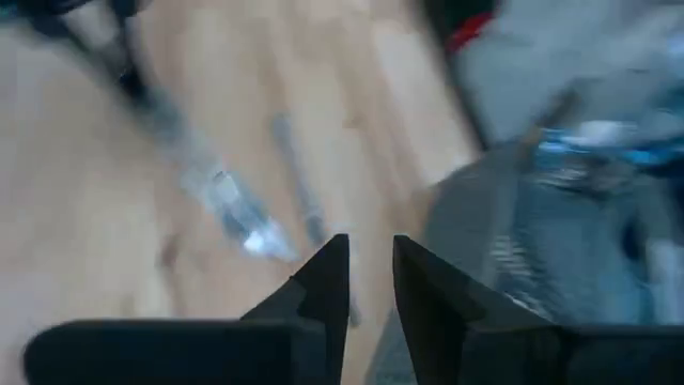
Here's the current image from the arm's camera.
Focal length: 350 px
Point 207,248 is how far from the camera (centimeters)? 29.5
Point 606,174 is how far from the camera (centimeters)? 31.6
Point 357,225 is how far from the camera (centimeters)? 37.3
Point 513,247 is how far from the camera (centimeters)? 32.4
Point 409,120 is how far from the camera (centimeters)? 47.7
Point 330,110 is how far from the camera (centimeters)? 41.9
